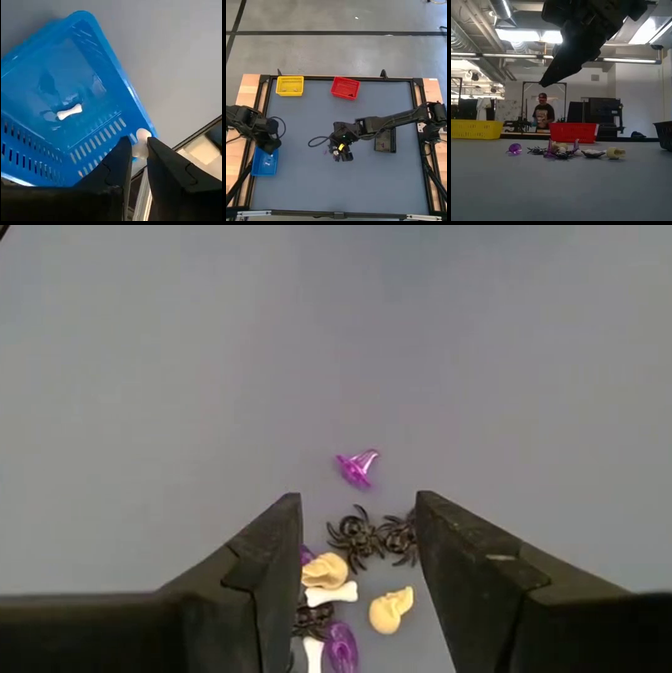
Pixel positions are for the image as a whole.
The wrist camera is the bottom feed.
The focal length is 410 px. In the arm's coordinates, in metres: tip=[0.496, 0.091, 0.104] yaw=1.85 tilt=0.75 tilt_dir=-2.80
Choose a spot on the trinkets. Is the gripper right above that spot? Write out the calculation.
Trinkets: pixel (330, 596)
Going straight down, the gripper lands at: (350, 563)
Offset right in the image ~ -0.010 m
Offset up in the image ~ -0.016 m
Image right, in the arm's axes = (cos(yaw), sin(yaw)) = (cos(1.85), sin(1.85)) = (-0.276, 0.961)
Image up, in the arm's axes = (-sin(yaw), cos(yaw)) = (-0.961, -0.276)
Move = offset right * image right + offset up * image up = -0.010 * (-0.276, 0.961) + (-0.016) * (-0.961, -0.276) = (0.018, -0.005) m
Goal = tip + move = (0.496, 0.091) + (0.018, -0.005) = (0.514, 0.086) m
Distance to move = sqrt(0.018**2 + (-0.005)**2) = 0.019 m
Lined up (within 0.02 m)? 0.019 < 0.02, so yes
